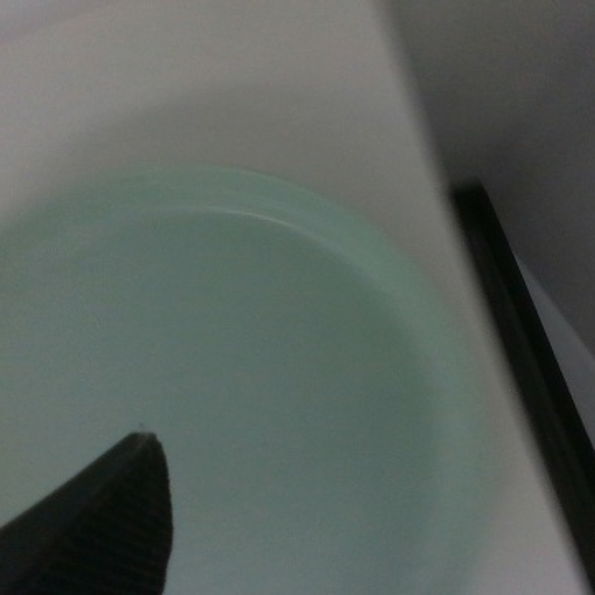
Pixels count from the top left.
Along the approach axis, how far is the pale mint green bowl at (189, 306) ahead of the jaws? 0.124 m
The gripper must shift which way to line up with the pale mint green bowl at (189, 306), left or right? left
